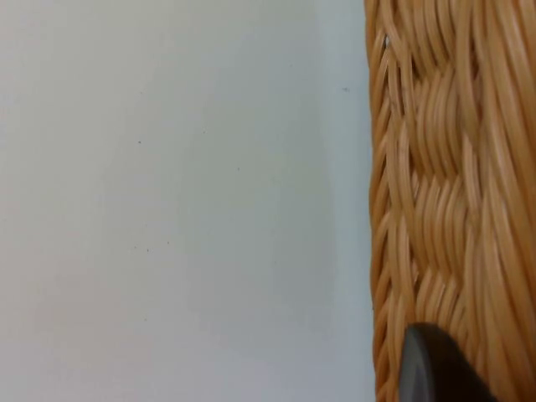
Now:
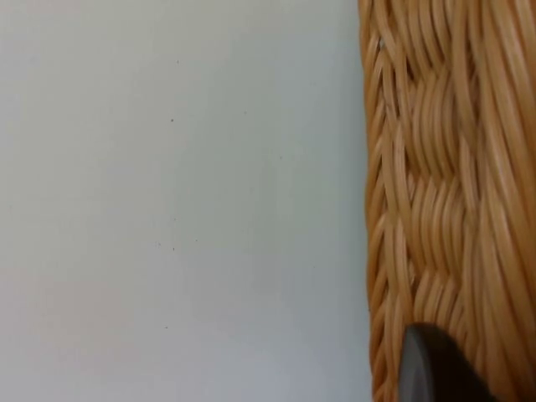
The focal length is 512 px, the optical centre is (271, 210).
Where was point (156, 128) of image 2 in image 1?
[125, 150]
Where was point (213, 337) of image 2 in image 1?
[188, 327]
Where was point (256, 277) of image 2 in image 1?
[223, 273]
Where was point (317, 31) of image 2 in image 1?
[263, 59]
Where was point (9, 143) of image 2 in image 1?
[0, 170]
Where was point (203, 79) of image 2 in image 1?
[164, 106]
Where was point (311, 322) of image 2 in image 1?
[277, 311]
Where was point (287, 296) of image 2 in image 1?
[253, 289]
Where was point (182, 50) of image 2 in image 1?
[144, 84]
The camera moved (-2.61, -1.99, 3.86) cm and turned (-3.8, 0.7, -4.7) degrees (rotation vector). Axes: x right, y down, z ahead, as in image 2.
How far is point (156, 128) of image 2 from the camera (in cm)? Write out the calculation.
Same point in image 1: (125, 150)
Lens distortion: small
With the camera's turn undone = (125, 150) rotated by (3.8, -0.7, 4.7) degrees = (123, 103)
Disparity in x = 123 - 156 = -33 px
Pixels from centre = 123 - 271 = -148 px
Depth = (focal length * move right - pixels from centre * move ahead) / disparity = (512 * (-2.61) - (-148) * 3.86) / (-33) = (-1336.32 - (-571.28)) / (-33) = -765.04 / (-33) = 23.2 cm
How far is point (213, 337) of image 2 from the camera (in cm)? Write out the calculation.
Same point in image 1: (188, 327)
Lens distortion: small
With the camera's turn undone = (188, 327) rotated by (3.8, -0.7, 4.7) degrees = (175, 285)
Disparity in y = 285 - 337 = -52 px
Pixels from centre = 285 - 210 = 75 px
Depth = (focal length * move down - pixels from centre * move ahead) / disparity = (512 * (-1.99) - 75 * 3.86) / (-52) = (-1018.88 - 289.5) / (-52) = -1308.38 / (-52) = 25.2 cm
